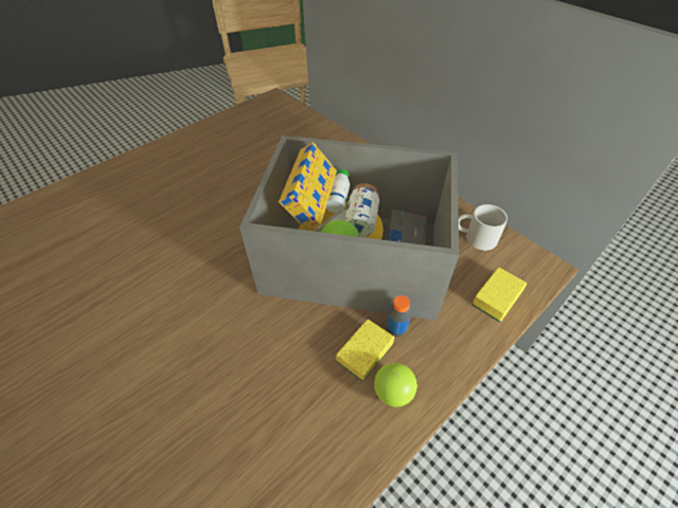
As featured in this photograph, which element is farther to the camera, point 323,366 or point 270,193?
point 270,193

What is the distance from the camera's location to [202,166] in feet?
4.005

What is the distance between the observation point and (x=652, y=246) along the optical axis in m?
1.851

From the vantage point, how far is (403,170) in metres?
0.941

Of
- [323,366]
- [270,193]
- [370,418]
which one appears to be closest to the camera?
[370,418]

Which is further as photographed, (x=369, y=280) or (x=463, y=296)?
(x=463, y=296)

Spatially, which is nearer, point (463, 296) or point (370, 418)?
point (370, 418)

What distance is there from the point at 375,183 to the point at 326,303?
0.316 m

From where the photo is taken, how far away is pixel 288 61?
205.6 cm

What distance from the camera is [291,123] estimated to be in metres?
1.369

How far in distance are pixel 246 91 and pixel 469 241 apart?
4.459ft

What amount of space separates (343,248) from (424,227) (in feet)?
1.070

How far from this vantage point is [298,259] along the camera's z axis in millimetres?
795

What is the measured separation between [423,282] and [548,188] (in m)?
0.557

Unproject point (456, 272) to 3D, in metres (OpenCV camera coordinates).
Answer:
(0.277, 0.044, 0.956)

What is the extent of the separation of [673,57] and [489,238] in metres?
0.473

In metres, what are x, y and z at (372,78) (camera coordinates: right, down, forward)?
(0.112, -0.589, 1.359)

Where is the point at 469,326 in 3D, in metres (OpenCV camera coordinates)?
(0.279, 0.155, 0.863)

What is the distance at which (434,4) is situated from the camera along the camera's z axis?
1.053 meters

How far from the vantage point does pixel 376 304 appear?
2.840ft

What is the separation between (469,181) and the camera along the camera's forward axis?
1279 millimetres

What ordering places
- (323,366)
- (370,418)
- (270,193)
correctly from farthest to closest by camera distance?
(270,193), (323,366), (370,418)

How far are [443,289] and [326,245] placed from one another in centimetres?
24.4
